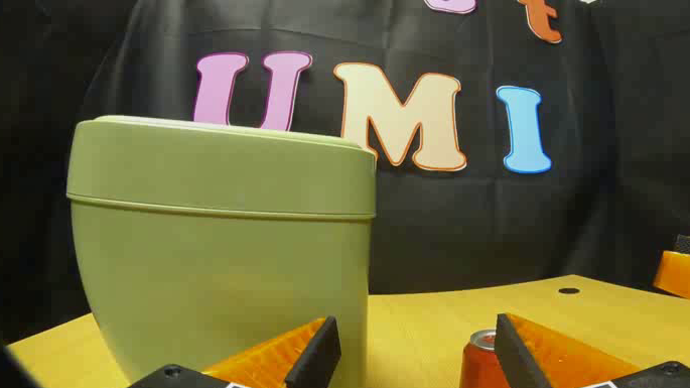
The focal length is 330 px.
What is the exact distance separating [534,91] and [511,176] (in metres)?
0.321

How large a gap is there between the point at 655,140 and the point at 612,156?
7.29 inches

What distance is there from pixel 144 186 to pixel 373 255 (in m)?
0.646

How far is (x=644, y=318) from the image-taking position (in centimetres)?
35.0

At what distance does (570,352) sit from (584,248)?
96.3 centimetres

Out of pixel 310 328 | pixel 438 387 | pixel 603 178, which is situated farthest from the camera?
pixel 603 178

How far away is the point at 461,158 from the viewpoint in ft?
2.485

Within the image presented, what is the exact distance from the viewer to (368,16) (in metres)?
0.751

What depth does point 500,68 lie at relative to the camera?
78.4 cm

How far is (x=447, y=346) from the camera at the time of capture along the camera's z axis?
0.422 metres

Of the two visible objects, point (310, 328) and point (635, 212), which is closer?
point (310, 328)

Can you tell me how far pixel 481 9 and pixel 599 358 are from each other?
1075 millimetres

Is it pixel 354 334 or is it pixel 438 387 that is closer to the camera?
pixel 354 334

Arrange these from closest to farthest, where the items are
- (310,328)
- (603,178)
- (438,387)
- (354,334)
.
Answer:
(310,328) → (354,334) → (438,387) → (603,178)

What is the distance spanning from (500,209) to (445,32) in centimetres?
58.5

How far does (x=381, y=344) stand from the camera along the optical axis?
0.448m

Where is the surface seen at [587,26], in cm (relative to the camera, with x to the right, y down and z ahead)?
(91.4, -76.1, 83.6)

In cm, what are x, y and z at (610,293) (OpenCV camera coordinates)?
(61.2, 29.2, 54.2)

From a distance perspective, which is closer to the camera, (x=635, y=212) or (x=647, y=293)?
(x=647, y=293)

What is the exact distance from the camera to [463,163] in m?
0.761

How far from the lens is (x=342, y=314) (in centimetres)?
17.1

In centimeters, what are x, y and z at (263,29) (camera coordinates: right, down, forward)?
(-23.6, -46.8, 72.0)

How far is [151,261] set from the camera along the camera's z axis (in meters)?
0.141
